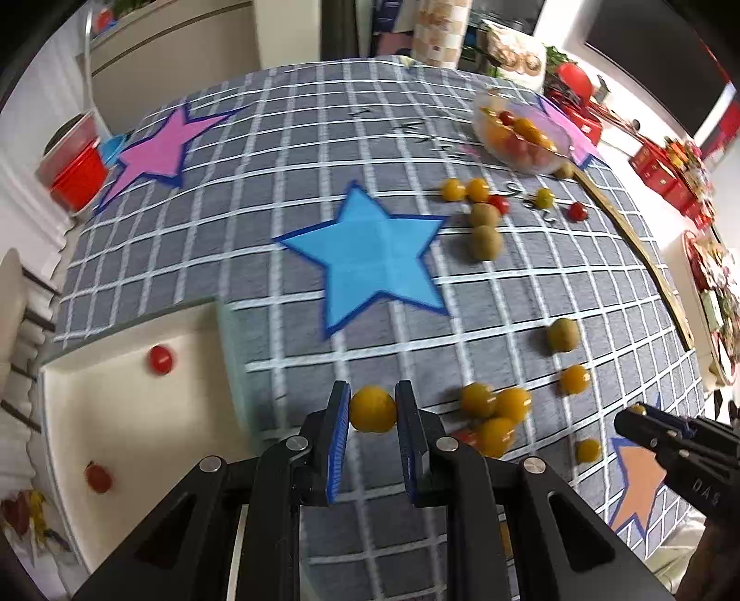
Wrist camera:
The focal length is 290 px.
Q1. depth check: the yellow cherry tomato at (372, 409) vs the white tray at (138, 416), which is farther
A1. white tray

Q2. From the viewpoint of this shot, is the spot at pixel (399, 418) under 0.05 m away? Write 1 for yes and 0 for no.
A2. 0

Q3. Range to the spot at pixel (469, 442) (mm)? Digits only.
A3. 143

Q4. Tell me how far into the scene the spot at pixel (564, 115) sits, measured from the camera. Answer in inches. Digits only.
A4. 13.1

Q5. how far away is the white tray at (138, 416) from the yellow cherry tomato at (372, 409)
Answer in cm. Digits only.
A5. 17.0

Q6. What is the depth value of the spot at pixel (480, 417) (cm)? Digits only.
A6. 15.3

